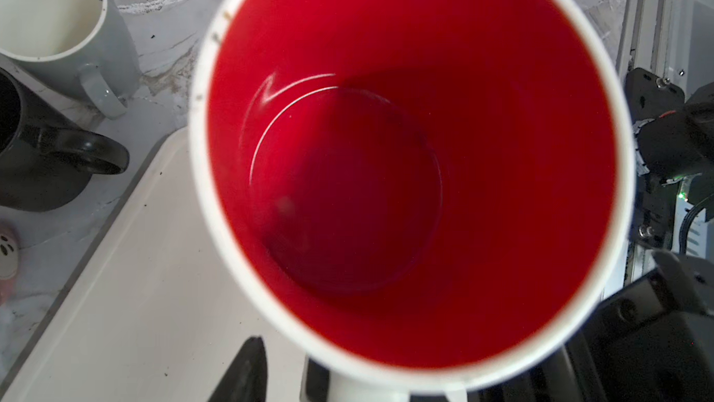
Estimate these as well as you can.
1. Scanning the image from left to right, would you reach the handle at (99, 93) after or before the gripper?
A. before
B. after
A
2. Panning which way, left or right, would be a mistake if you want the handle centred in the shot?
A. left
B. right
B
